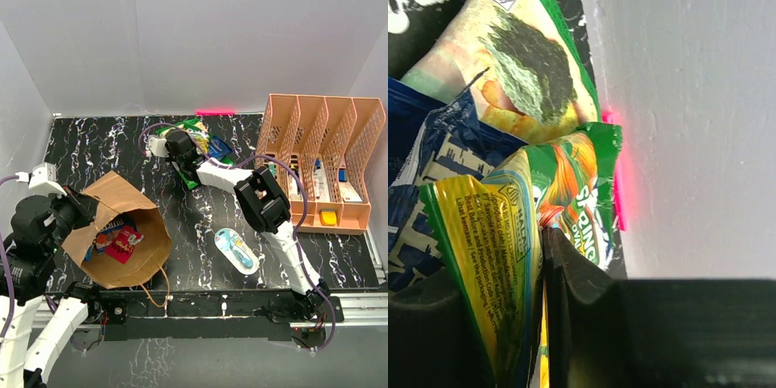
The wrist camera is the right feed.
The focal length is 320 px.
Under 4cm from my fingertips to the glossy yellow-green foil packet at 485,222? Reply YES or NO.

NO.

